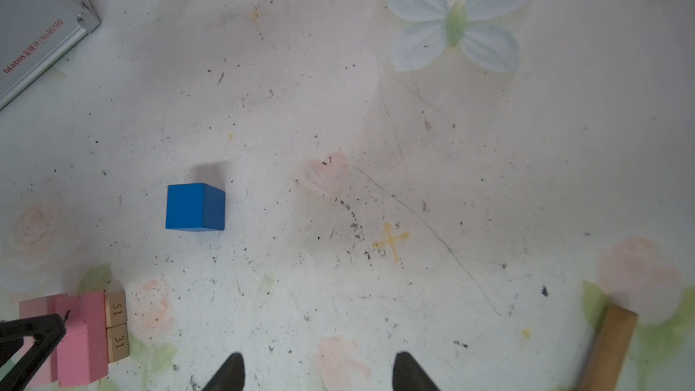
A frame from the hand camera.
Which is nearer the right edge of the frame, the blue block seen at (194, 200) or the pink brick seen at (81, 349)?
The blue block

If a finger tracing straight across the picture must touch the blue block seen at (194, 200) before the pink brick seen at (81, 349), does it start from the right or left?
Right

